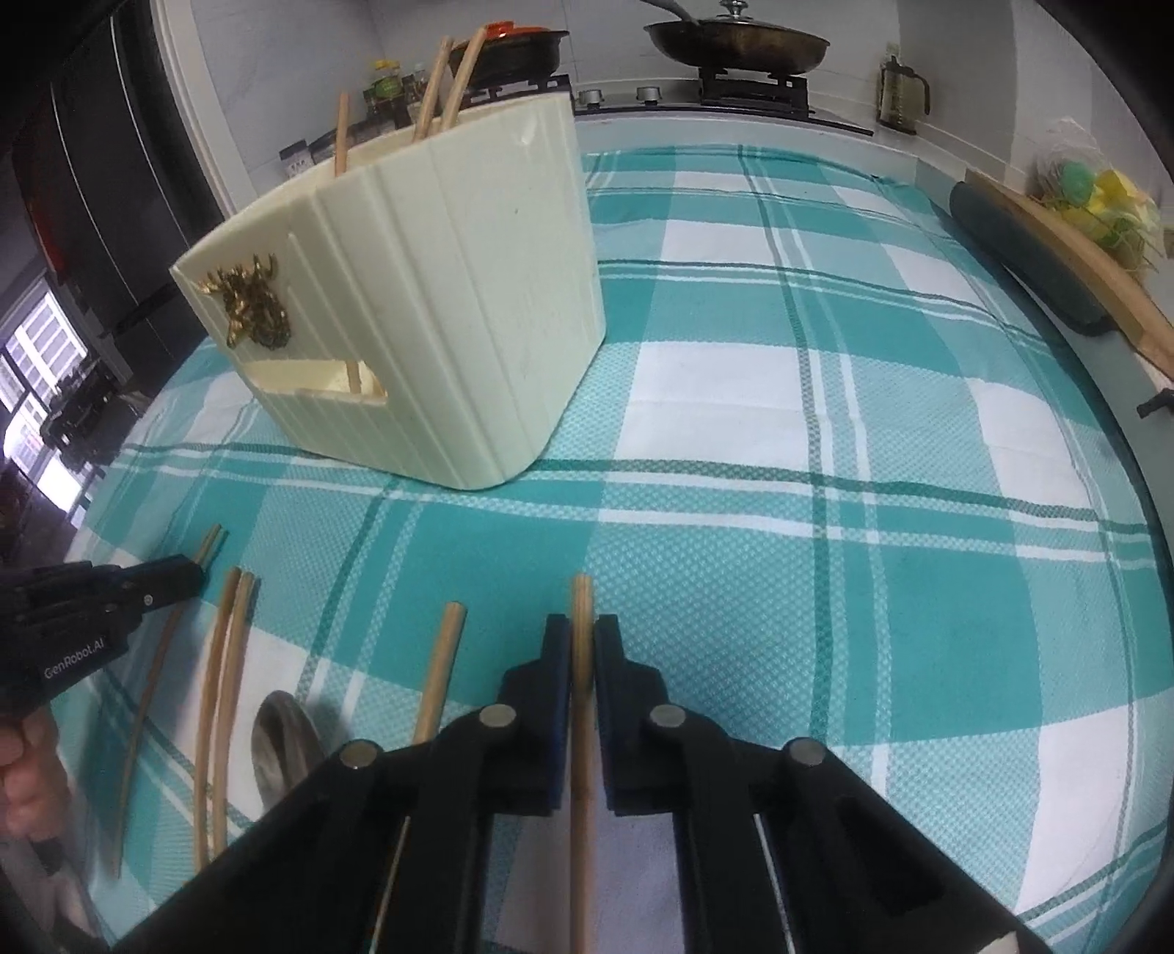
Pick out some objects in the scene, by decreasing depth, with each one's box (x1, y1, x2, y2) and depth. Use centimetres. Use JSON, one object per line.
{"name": "cream utensil holder", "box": [172, 93, 605, 489], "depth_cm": 10.5}
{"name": "metal spoon", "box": [251, 691, 324, 811], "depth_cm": 9.8}

